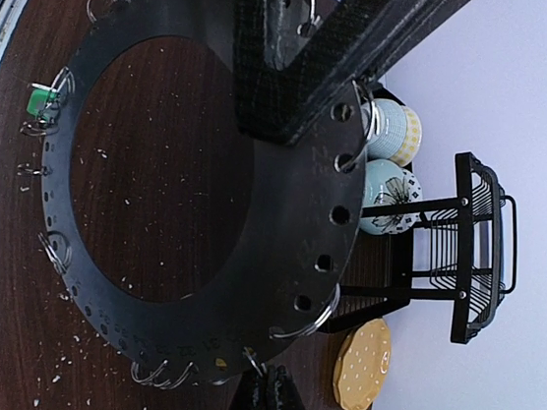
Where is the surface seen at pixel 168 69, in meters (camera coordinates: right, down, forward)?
(-0.118, -0.154, 0.344)

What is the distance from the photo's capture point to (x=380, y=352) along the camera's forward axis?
61.6cm

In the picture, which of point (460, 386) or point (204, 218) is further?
point (460, 386)

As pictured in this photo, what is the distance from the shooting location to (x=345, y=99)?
0.227 feet

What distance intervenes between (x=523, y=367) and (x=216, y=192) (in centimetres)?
60.8

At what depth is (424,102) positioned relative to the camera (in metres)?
0.666

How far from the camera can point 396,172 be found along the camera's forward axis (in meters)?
0.474

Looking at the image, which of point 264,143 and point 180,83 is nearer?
point 264,143

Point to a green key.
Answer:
(39,99)

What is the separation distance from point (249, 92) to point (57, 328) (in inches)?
11.36

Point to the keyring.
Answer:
[330,314]

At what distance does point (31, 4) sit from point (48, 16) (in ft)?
0.079

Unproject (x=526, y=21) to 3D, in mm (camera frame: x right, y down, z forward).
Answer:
(547, -388, 496)

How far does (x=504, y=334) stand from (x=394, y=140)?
413 mm

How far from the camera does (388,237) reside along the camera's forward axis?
65.3 centimetres

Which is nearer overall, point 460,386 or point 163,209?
point 163,209

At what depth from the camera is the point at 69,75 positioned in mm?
119

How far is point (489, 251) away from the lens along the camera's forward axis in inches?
19.70

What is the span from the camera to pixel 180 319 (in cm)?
9.8
